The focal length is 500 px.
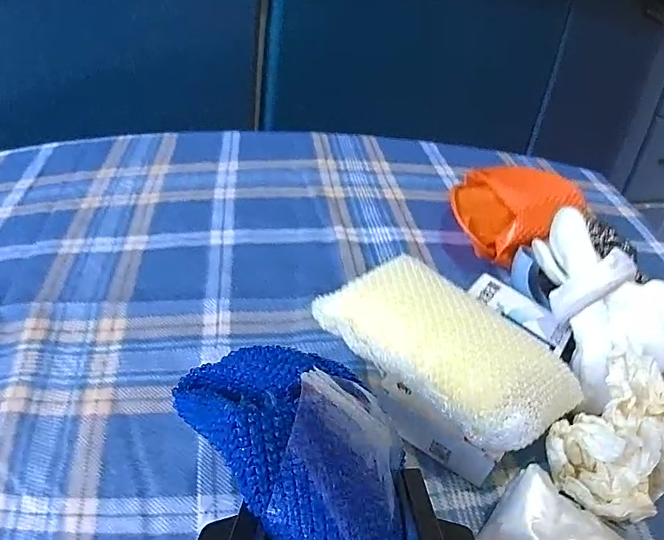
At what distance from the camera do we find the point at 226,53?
50.1 centimetres

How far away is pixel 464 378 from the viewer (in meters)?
0.145

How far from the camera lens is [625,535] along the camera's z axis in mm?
139

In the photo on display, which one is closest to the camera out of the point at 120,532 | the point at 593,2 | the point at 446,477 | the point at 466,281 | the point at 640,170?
the point at 120,532

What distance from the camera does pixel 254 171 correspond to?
1.058 ft

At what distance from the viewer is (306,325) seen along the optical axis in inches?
8.36

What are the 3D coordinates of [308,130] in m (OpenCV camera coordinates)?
(-0.029, -0.175, 0.604)

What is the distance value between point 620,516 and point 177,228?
0.816ft

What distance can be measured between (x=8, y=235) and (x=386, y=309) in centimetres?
23.4

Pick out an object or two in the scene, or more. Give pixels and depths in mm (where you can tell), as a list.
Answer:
- clear plastic bag [561,534]
- yellow sponge [450,348]: 152 mm
- checked table [32,301]: 209 mm
- orange net [515,196]
- blue knitted cloth [272,429]: 89 mm

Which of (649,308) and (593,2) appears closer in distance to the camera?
(649,308)

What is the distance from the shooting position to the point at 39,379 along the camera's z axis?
17.5 cm

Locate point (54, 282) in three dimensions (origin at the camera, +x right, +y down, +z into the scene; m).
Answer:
(-0.139, 0.001, 0.222)

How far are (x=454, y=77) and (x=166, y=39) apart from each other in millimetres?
380

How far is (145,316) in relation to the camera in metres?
0.209

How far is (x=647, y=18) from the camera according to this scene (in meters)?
0.695

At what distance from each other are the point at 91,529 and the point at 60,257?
15.6 centimetres

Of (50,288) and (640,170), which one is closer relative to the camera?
(50,288)
